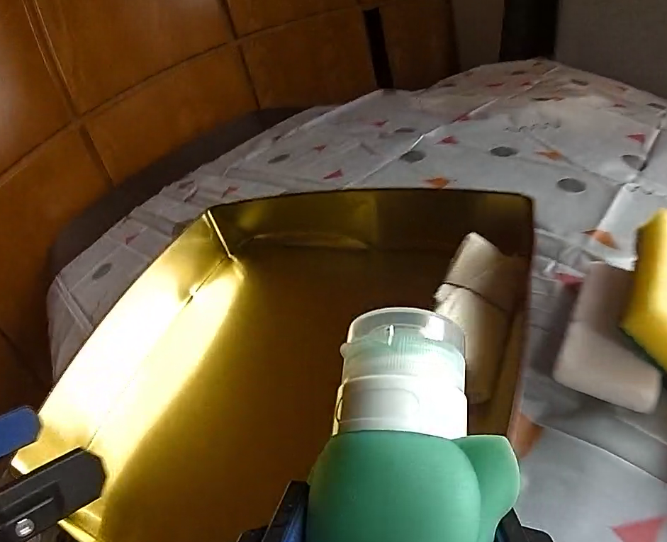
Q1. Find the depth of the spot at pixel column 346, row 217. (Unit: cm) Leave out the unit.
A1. 33.8

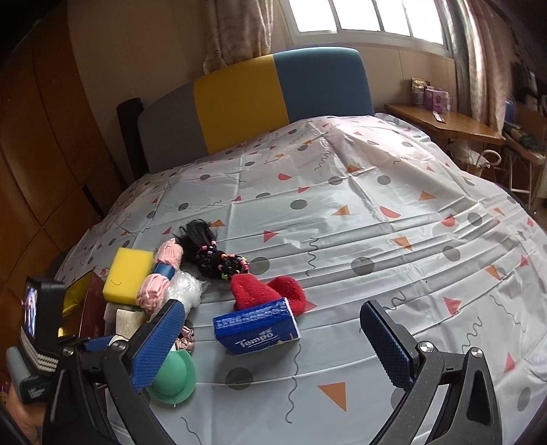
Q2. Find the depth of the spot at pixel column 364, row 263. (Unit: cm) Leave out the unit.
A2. 24.9

